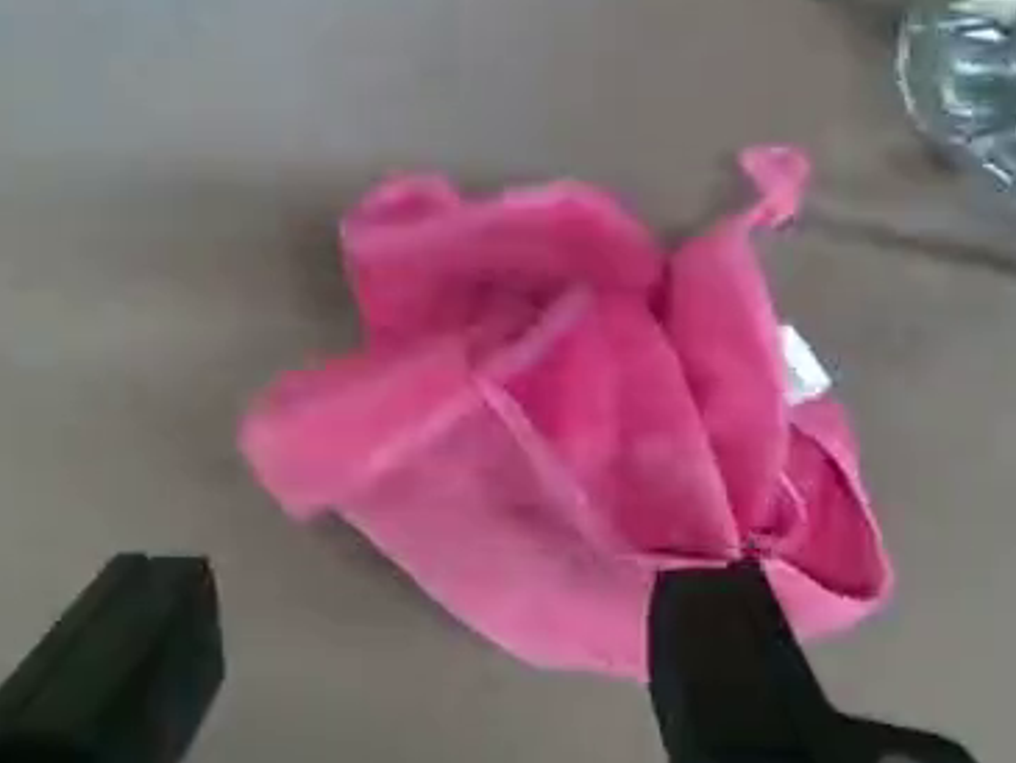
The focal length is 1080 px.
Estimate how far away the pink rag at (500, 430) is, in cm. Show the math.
Real size ≈ 12.3 cm
Edges: (264, 478), (782, 374)
Apparent size = √((782 − 264)² + (478 − 374)²) = 528 px
Distance from the camera = focal length × real size / apparent size = 1080 × 12.3 / 528 = 25.2 cm
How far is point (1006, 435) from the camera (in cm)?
31.6
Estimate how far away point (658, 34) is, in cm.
28.0
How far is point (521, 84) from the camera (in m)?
0.277
